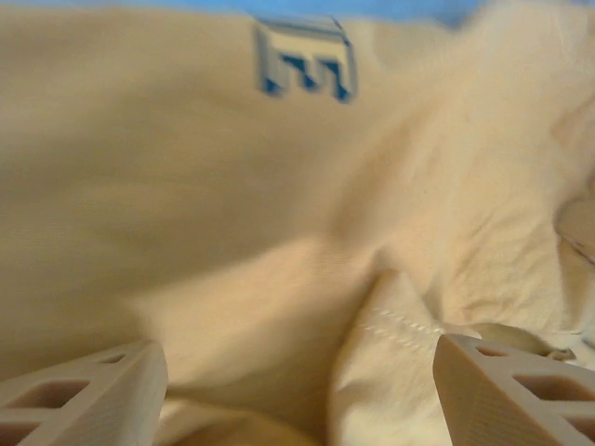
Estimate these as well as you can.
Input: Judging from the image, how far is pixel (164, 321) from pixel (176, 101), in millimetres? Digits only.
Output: 57
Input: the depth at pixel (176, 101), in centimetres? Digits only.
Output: 9.2
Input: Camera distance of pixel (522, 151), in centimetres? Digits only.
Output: 17.1
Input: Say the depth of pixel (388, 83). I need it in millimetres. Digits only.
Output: 126
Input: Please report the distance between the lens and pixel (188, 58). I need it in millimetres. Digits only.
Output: 92
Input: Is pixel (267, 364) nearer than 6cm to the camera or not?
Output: No.
